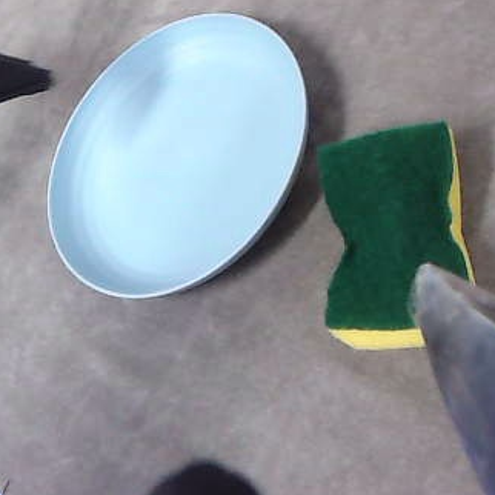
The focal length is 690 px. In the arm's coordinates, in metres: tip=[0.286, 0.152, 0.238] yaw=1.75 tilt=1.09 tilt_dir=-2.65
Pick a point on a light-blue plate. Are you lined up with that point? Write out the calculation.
Light-blue plate: at (176, 162)
Going straight down, the gripper lands at: (463, 489)
Offset right in the image ≈ -0.136 m
Offset up in the image ≈ 0.205 m
Image right, in the arm's axes = (cos(yaw), sin(yaw)) = (cos(1.75), sin(1.75)) = (-0.178, 0.984)
Image up, in the arm's axes = (-sin(yaw), cos(yaw)) = (-0.984, -0.178)
Move = offset right × image right + offset up × image up = -0.136 × (-0.178, 0.984) + 0.205 × (-0.984, -0.178) = (-0.178, -0.170) m
Target = tip + move = (0.286, 0.152) + (-0.178, -0.170) = (0.108, -0.018) m
Distance to move = √((-0.178)² + (-0.170)²) = 0.246 m
Lined up (within 0.02 m)? 0.246 ≥ 0.02, so no
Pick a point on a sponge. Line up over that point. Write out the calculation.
Sponge: at (391, 188)
Going straight down, the gripper lands at: (463, 489)
Offset right in the image ≈ 0.004 m
Offset up in the image ≈ 0.124 m
Image right, in the arm's axes = (cos(yaw), sin(yaw)) = (cos(1.75), sin(1.75)) = (-0.178, 0.984)
Image up, in the arm's axes = (-sin(yaw), cos(yaw)) = (-0.984, -0.178)
Move = offset right × image right + offset up × image up = 0.004 × (-0.178, 0.984) + 0.124 × (-0.984, -0.178) = (-0.123, -0.018) m
Target = tip + move = (0.286, 0.152) + (-0.123, -0.018) = (0.163, 0.134) m
Distance to move = √((-0.123)² + (-0.018)²) = 0.124 m
Lined up to begin with (within 0.02 m)? 0.124 ≥ 0.02, so no
